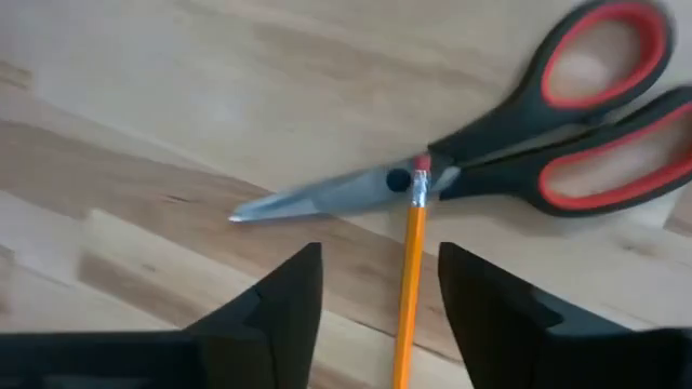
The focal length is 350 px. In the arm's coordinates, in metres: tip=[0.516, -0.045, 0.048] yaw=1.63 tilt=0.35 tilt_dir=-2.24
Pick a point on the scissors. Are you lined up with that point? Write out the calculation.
Scissors: at (509, 168)
Where the gripper would land: (402, 227)
Gap right in the image ~ 0.040 m
Gap up in the image ~ 0.027 m
Image right, in the arm's axes = (cos(yaw), sin(yaw)) = (cos(1.63), sin(1.63)) = (-0.059, 0.998)
Image up, in the arm's axes = (-sin(yaw), cos(yaw)) = (-0.998, -0.059)
Move = gap right * image right + gap up * image up = 0.040 * (-0.059, 0.998) + 0.027 * (-0.998, -0.059) = (-0.029, 0.038) m
Target = tip + move = (0.516, -0.045) + (-0.029, 0.038) = (0.487, -0.007) m
Distance to move = sqrt((-0.029)**2 + 0.038**2) = 0.048 m
Lined up (within 0.02 m)? 0.048 >= 0.02, so no
